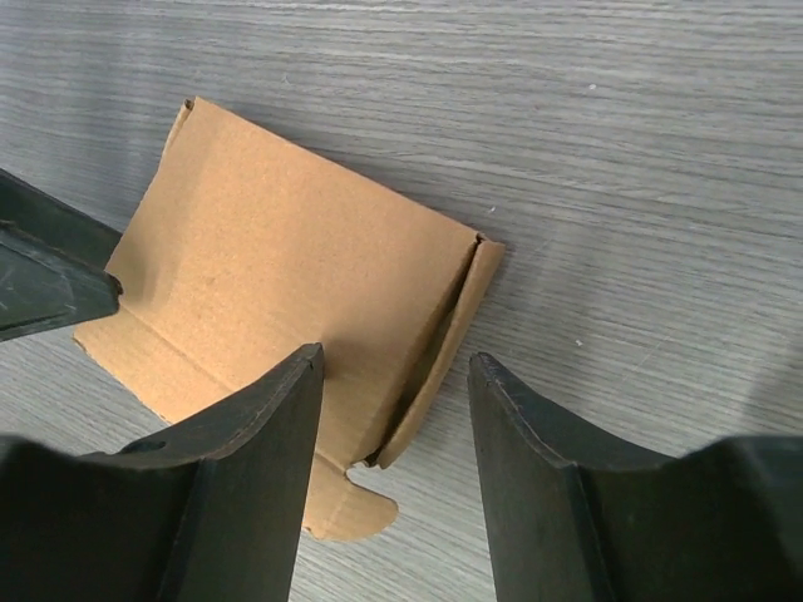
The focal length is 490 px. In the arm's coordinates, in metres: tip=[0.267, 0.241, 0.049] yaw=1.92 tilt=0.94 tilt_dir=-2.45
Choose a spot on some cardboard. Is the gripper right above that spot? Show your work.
Cardboard: pixel (260, 250)
Where the gripper would land: (394, 359)
Gap right in the image ~ -0.048 m
Gap up in the image ~ 0.034 m
Image right, in the arm's axes = (cos(yaw), sin(yaw)) = (cos(1.92), sin(1.92)) = (-0.342, 0.940)
Image up, in the arm's axes = (-sin(yaw), cos(yaw)) = (-0.940, -0.342)
Move = gap right * image right + gap up * image up = -0.048 * (-0.342, 0.940) + 0.034 * (-0.940, -0.342) = (-0.016, -0.057) m
Target = tip + move = (0.267, 0.241) + (-0.016, -0.057) = (0.251, 0.184) m
Length of the move = sqrt((-0.016)**2 + (-0.057)**2) = 0.059 m
Lined up (within 0.02 m)? 0.059 >= 0.02, so no
